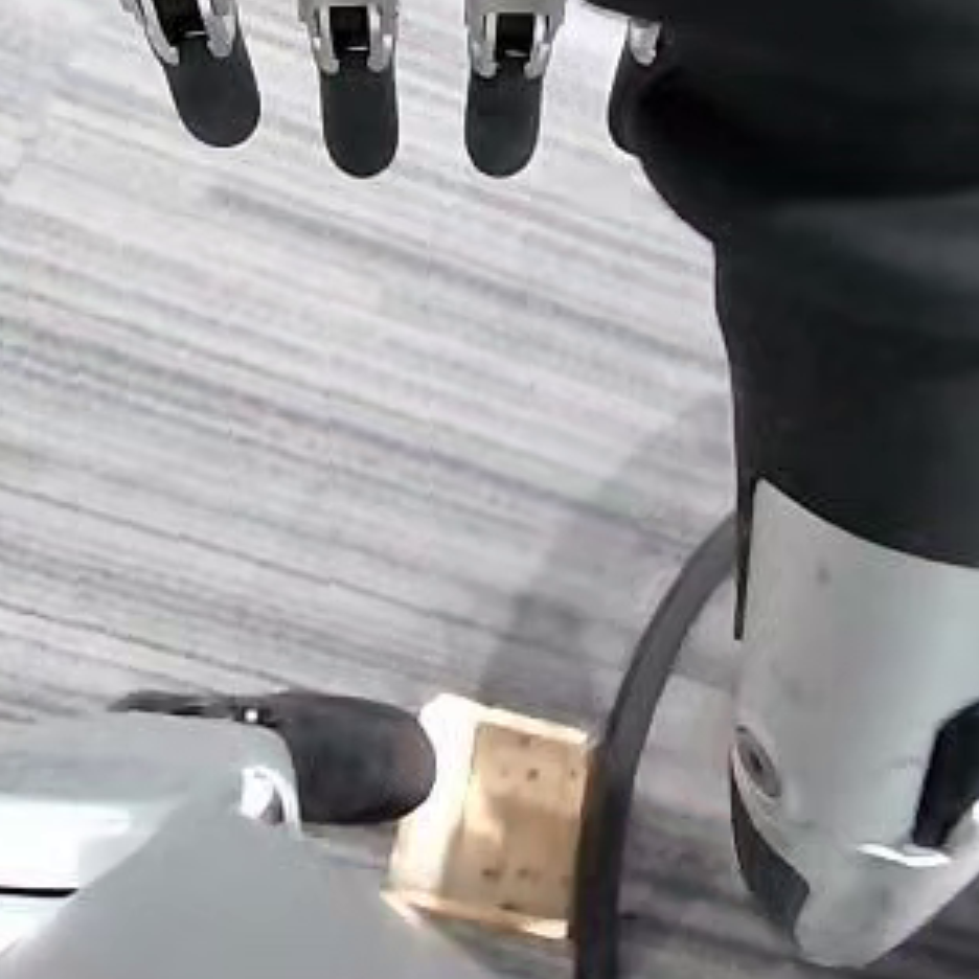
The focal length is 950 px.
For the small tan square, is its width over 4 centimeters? yes
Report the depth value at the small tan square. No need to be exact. 54 centimeters or so.
